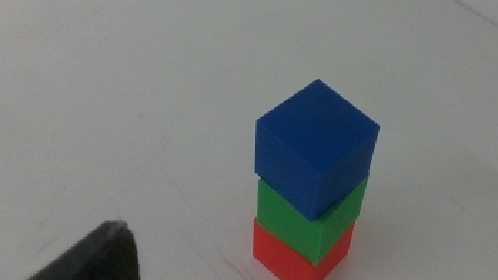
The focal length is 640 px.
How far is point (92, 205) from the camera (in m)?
0.480
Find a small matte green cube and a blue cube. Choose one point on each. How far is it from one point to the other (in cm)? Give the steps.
Small matte green cube: pixel (310, 236), depth: about 38.4 cm
Blue cube: pixel (317, 136), depth: about 34.6 cm
Difference across the image: about 6.2 cm
Depth difference = 38.4 - 34.6 = 3.8 cm
Distance = sqrt(difference across the image^2 + depth difference^2) = sqrt(6.2^2 + 3.8^2) = 7.3 cm
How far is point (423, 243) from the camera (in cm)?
48.1
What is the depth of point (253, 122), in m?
0.548
